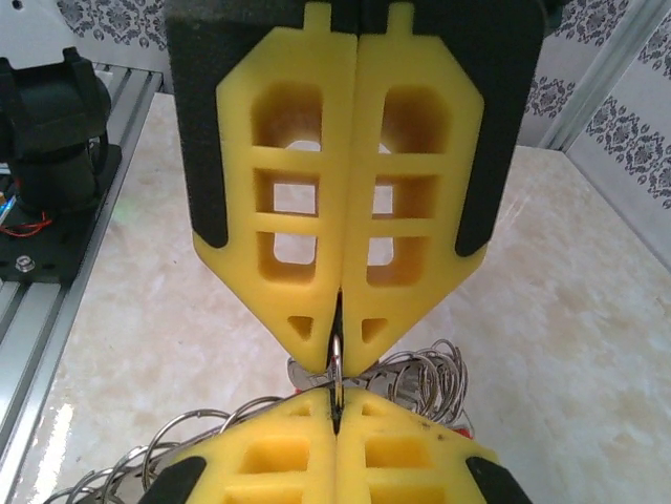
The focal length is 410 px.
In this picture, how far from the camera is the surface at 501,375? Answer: 14.9 in
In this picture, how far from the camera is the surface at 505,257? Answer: 19.7 in
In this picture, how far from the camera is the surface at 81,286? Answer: 13.7 in
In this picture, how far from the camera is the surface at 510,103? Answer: 2.5 in
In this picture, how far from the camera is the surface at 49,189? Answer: 14.1 in
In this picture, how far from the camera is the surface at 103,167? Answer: 17.2 in
